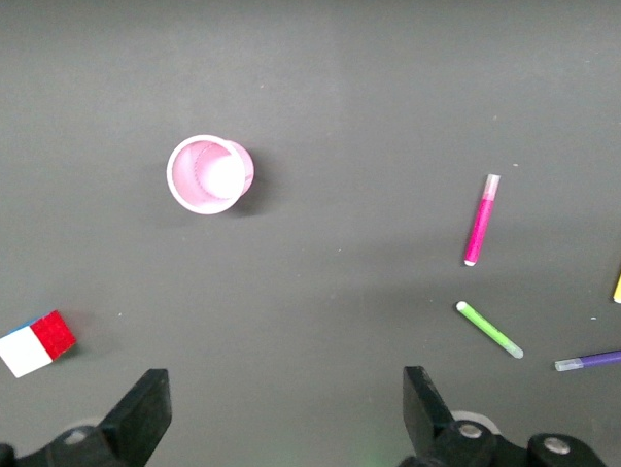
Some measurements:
How far off is pixel column 202, row 63 from whoever took this picture? Answer: Approx. 0.532 m.
How far into the scene is pixel column 303, row 62, counting from the camera? Answer: Approx. 0.531 m.
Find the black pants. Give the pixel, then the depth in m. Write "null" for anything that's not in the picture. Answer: null
How far is the pink cup from me, looking through this camera? Write "null" for anything that's not in the picture. Answer: Approx. 0.553 m.
